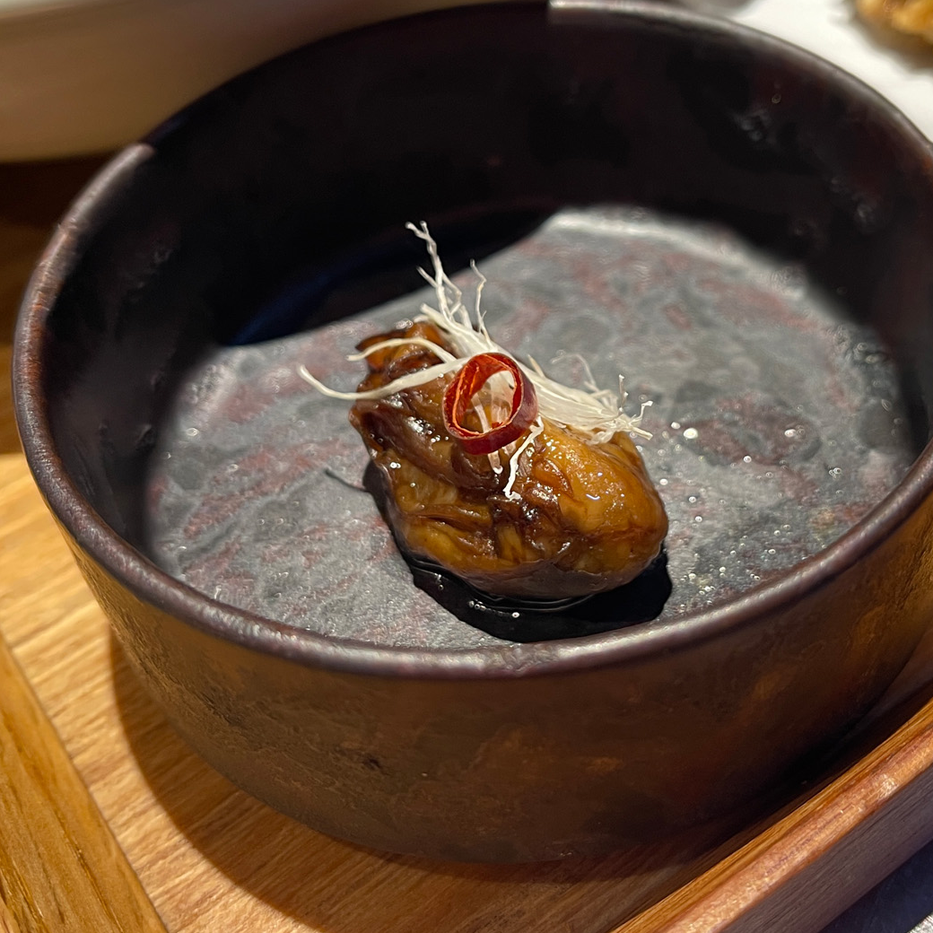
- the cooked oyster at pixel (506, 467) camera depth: 16.9 cm
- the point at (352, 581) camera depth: 17.9 cm
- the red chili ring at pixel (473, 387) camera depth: 17.3 cm
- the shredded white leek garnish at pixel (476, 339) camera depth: 18.6 cm
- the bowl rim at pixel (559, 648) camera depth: 13.9 cm
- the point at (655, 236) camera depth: 22.0 cm
